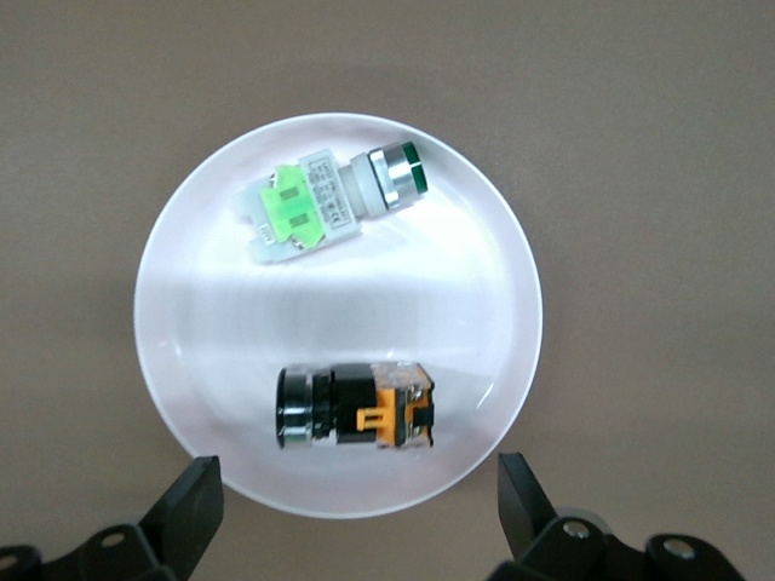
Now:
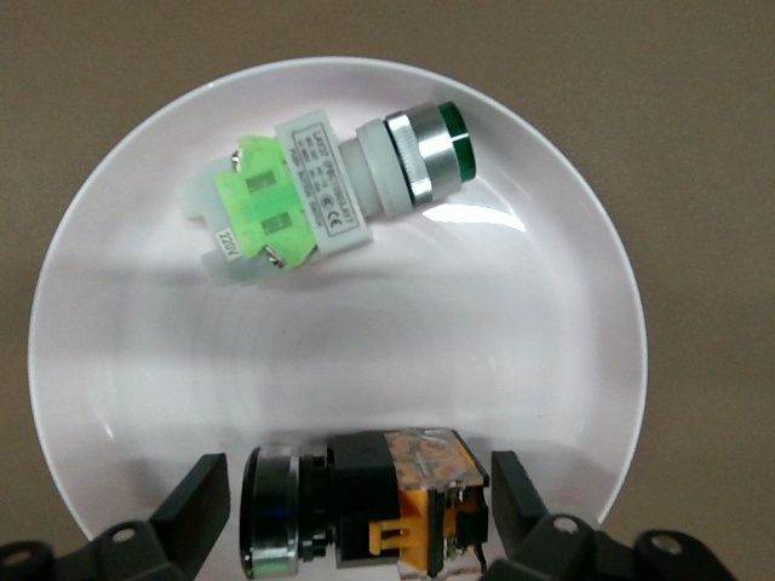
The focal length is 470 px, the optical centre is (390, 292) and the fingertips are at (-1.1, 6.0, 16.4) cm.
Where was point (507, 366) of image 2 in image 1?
[455, 320]
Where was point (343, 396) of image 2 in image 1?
[342, 339]
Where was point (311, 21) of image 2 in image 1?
[320, 83]
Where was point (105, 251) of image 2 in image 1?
[183, 238]
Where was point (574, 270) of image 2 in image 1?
[498, 254]
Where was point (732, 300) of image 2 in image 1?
[610, 274]
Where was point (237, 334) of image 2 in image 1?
[270, 296]
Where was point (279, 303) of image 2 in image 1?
[299, 274]
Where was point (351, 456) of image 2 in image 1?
[346, 372]
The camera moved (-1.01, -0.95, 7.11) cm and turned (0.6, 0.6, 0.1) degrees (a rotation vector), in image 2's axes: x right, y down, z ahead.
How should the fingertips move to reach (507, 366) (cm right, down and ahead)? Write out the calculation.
Same point in image 1: (455, 320)
Lens distortion: small
Corrected for the turn = (455, 320) rotated by (-0.6, -0.6, -0.1) degrees = (450, 325)
Parallax in x = 450 - 507 = -57 px
Pixels from centre = 450 - 390 = 60 px
Depth = (focal length * move right - pixels from centre * move ahead) / parallax = (470 * (-1.01) - 60 * 7.11) / (-57) = (-474.7 - 426.6) / (-57) = -901.3 / (-57) = 15.8 cm
Right of the camera = (x - centre x) * depth / focal length = (507 - 390) * 15.8 / 470 = 3.9 cm
Down from the camera = (y - centre y) * depth / focal length = (366 - 292) * 15.8 / 470 = 2.5 cm
From the fingertips = (right, down, depth) - fingertips = (3.9, 2.5, 15.8) - (-1.1, 6.0, 16.4) = (5.0, -3.5, -0.6) cm
If I closed now, would that point be between the fingertips? no
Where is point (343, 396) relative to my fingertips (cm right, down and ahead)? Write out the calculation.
Same point in image 1: (342, 339)
Lens distortion: small
Corrected for the turn = (342, 339) rotated by (-0.6, -0.6, -0.1) degrees = (337, 344)
Parallax in y = 344 - 396 = -52 px
Pixels from centre = 344 - 292 = 52 px
Depth = (focal length * move down - pixels from centre * move ahead) / parallax = (470 * (-0.95) - 52 * 7.11) / (-52) = (-446.5 - 369.72) / (-52) = -816.22 / (-52) = 15.7 cm
Right of the camera = (x - centre x) * depth / focal length = (343 - 390) * 15.7 / 470 = -1.6 cm
Down from the camera = (y - centre y) * depth / focal length = (396 - 292) * 15.7 / 470 = 3.5 cm
From the fingertips = (right, down, depth) - fingertips = (-1.6, 3.5, 15.7) - (-1.1, 6.0, 16.4) = (-0.5, -2.5, -0.7) cm
If I closed now, would that point be between the fingertips? no
